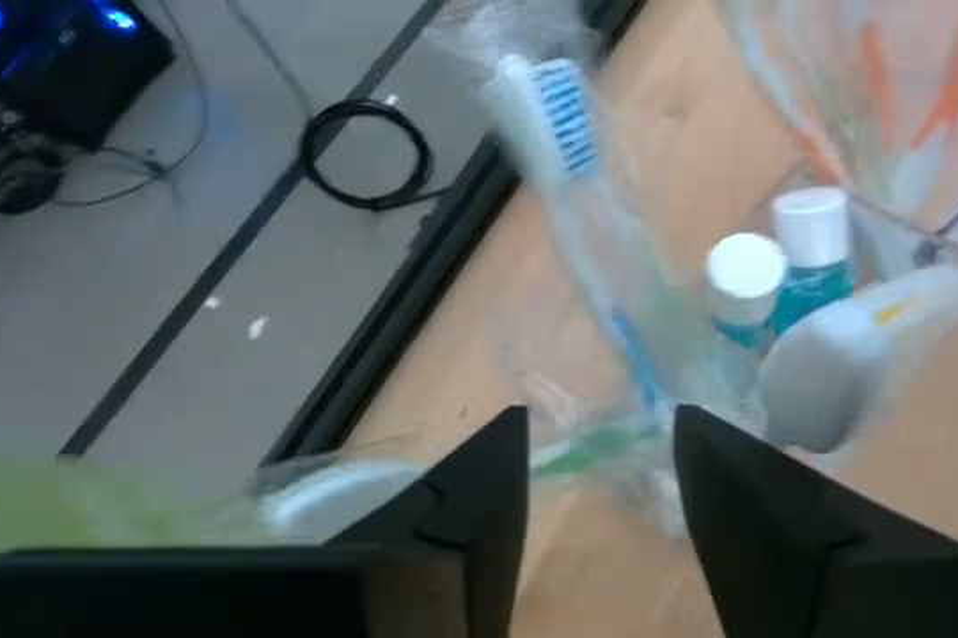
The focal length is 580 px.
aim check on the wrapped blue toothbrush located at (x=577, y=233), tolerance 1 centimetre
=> No
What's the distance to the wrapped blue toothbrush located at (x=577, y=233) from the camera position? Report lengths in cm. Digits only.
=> 14.3
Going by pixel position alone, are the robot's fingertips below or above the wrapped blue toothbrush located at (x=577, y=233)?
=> Below
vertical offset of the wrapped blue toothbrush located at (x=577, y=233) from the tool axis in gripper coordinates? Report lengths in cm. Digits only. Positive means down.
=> -2.8
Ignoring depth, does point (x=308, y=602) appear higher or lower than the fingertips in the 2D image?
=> Lower
